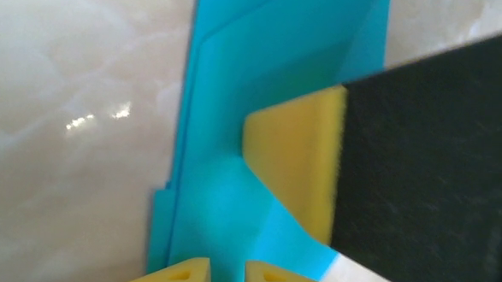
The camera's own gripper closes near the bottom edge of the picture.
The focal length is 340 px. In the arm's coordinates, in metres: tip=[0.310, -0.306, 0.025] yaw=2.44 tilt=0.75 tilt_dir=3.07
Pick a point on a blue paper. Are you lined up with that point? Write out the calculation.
Blue paper: pixel (292, 21)
Where the gripper would land if lowered straight down: (211, 265)
Error right in the picture ~ 0.029 m
Error up in the picture ~ 0.077 m
Picture right, in the arm's axes = (cos(yaw), sin(yaw)) = (cos(2.44), sin(2.44)) = (-0.764, 0.645)
Picture up, in the arm's axes = (-sin(yaw), cos(yaw)) = (-0.645, -0.764)
Move = error right * picture right + error up * picture up = 0.029 * (-0.764, 0.645) + 0.077 * (-0.645, -0.764) = (-0.072, -0.040) m
Target = tip + move = (0.310, -0.306) + (-0.072, -0.040) = (0.238, -0.346) m
Distance to move = sqrt((-0.072)**2 + (-0.040)**2) = 0.082 m
Lined up (within 0.02 m)? 0.082 >= 0.02, so no
